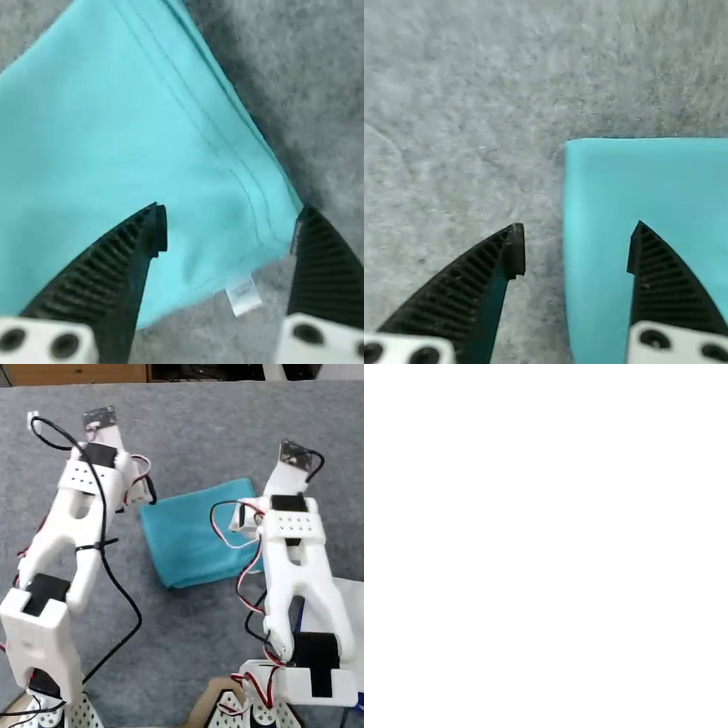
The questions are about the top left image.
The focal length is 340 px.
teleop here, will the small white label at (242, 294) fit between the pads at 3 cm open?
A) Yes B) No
A)
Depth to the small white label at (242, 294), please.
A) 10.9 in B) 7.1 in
B)
